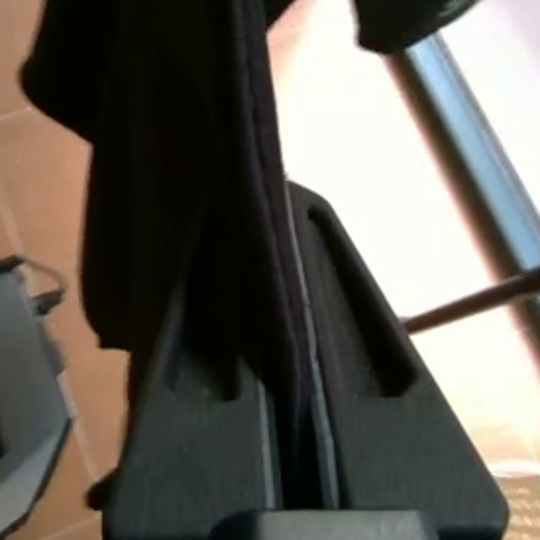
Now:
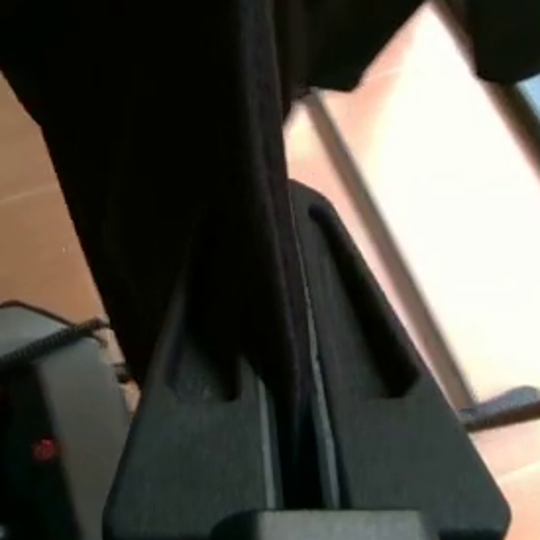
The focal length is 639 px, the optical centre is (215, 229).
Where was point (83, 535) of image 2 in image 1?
[7, 447]
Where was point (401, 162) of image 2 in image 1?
[300, 114]
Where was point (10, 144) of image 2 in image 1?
out of view
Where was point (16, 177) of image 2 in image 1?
out of view
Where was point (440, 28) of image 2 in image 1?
out of view
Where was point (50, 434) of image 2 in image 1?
out of view
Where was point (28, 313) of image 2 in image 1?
out of view
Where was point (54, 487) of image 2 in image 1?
out of view
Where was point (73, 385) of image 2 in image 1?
out of view
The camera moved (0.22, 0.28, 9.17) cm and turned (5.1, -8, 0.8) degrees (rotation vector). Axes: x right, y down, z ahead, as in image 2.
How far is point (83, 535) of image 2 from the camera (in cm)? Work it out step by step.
Same point in image 1: (7, 447)
Lens distortion: small
With the camera's turn undone = (7, 447) rotated by (-5.1, 8, -0.8) degrees = (100, 506)
Parallax in y = 506 - 535 = -29 px
Pixels from centre = 506 - 229 = 277 px
Depth = (focal length * move down - pixels from centre * move ahead) / parallax = (639 * 0.28 - 277 * 9.17) / (-29) = (178.92 - 2540.09) / (-29) = -2361.17 / (-29) = 81.4 cm
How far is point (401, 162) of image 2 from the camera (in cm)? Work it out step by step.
Same point in image 1: (300, 114)
Lens distortion: small
With the camera's turn undone = (300, 114) rotated by (-5.1, 8, -0.8) degrees = (390, 168)
Parallax in x = 390 - 401 = -11 px
Pixels from centre = 390 - 215 = 175 px
Depth = (focal length * move right - pixels from centre * move ahead) / parallax = (639 * 0.22 - 175 * 9.17) / (-11) = (140.58 - 1604.75) / (-11) = -1464.17 / (-11) = 133.1 cm
